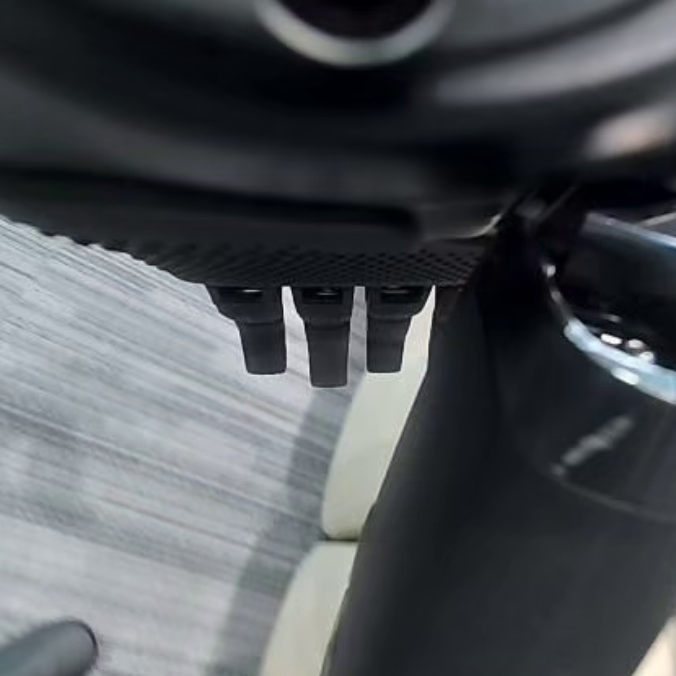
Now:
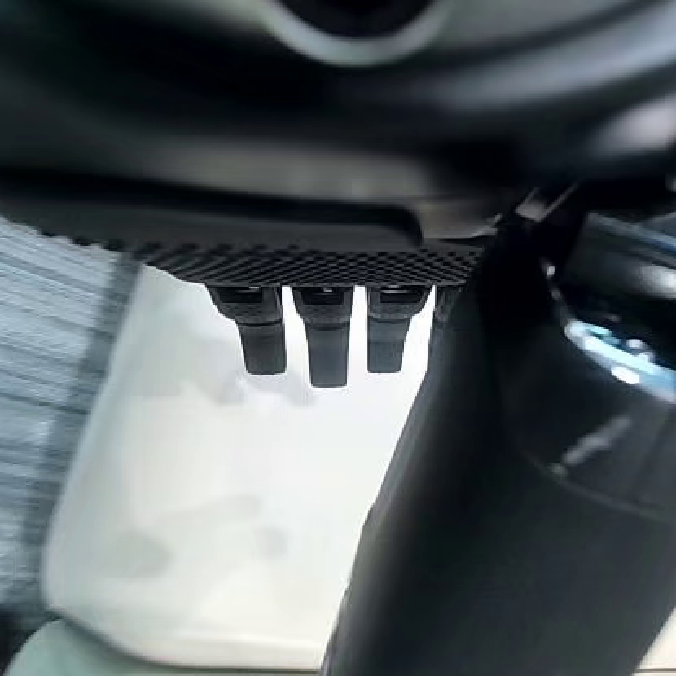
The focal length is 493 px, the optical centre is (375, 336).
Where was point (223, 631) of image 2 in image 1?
hidden
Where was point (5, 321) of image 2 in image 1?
hidden
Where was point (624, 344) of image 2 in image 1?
on the gripper
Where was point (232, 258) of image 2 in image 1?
on the gripper
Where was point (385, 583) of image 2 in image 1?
on the gripper
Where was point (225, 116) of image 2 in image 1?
on the gripper
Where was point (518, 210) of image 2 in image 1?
on the gripper
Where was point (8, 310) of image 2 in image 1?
hidden
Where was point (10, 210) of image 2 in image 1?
on the gripper
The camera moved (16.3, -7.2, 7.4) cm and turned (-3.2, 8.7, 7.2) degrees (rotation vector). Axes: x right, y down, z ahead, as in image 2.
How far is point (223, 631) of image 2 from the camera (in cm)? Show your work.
In image 1: hidden, so can't triangulate
Depth by eye: about 25.6 cm
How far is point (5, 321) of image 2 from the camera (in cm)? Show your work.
In image 1: hidden, so can't triangulate
Depth by eye: about 58.1 cm
